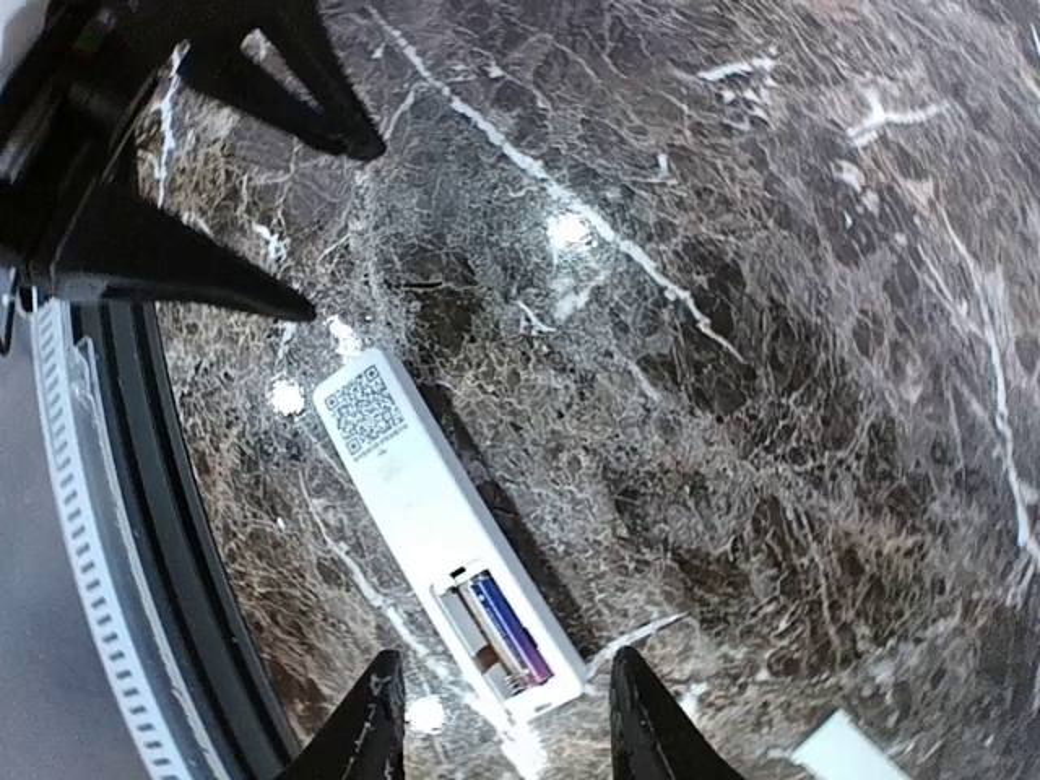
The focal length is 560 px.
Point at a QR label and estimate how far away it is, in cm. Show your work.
Position in the image: (363, 407)
Edges: (347, 382), (381, 444)
Apparent size = sqrt((381 - 347)^2 + (444 - 382)^2) = 71 px
True size ≈ 2.7 cm
Distance from the camera = focal length * true size / apparent size = 560 * 2.7 / 71 = 21.3 cm
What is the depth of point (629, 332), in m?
0.21
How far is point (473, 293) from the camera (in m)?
0.22
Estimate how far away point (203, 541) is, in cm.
23.5
